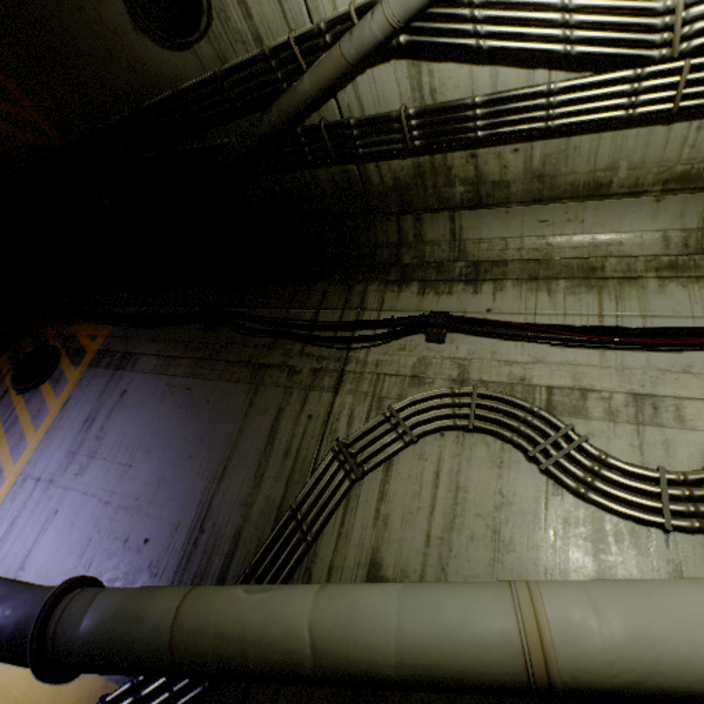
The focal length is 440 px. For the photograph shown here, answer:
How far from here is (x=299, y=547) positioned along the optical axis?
3.87 metres

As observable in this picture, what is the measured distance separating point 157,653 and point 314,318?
3612mm

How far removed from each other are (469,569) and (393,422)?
135 cm

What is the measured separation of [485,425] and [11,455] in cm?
593

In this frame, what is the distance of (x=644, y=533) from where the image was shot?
3353 mm

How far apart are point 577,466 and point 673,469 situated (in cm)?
63

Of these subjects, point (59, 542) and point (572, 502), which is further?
point (59, 542)

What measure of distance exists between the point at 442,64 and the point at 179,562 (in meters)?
5.14

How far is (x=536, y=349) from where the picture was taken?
437 centimetres

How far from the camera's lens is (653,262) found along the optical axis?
454 cm

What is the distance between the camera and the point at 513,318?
462 cm

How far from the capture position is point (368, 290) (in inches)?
213

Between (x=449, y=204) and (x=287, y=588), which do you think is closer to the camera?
(x=287, y=588)

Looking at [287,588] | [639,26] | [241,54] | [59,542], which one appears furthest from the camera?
[59,542]

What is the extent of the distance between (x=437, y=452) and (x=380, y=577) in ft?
3.76

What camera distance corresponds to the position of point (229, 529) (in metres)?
4.21

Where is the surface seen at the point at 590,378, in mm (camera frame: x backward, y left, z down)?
(-4075, -2102, 228)

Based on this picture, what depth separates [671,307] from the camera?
4.23m

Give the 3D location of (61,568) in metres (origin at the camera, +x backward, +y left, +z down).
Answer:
(-4.48, 3.04, 2.25)

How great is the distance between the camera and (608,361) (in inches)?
162

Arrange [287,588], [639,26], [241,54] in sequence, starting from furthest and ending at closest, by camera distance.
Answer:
[241,54] > [639,26] > [287,588]

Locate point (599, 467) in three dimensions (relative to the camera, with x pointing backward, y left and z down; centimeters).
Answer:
(-358, -191, 89)

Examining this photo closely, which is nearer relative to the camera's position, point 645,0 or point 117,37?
point 645,0
